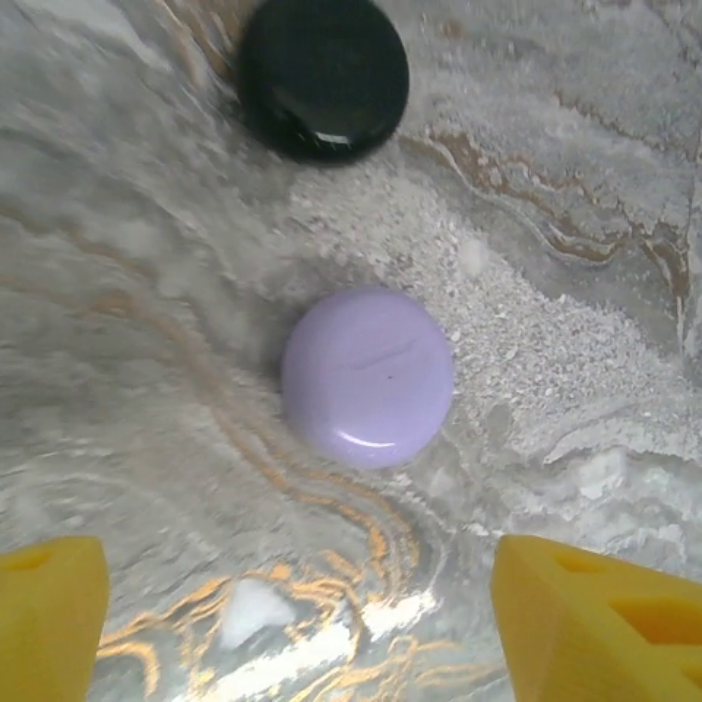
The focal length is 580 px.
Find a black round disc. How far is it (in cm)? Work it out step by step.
Location: (323, 79)
Opposite edges: (237, 81), (408, 81)
Size in pixels = 408 - 237 = 171 px
Actual size ~ 4.8 cm
Distance from the camera = focal length * actual size / size in pixels = 580 * 4.8 / 171 = 16.3 cm
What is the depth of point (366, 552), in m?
0.17
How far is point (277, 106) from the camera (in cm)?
14.6
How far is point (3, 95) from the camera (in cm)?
13.9
